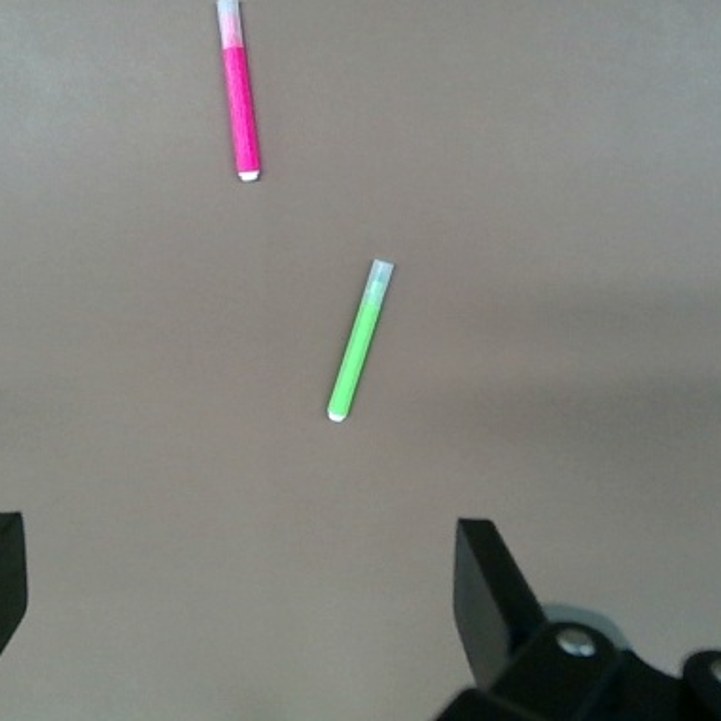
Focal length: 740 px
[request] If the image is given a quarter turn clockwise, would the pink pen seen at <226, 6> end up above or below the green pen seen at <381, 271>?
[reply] Above.
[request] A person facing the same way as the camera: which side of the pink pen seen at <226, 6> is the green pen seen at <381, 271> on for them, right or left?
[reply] Right.
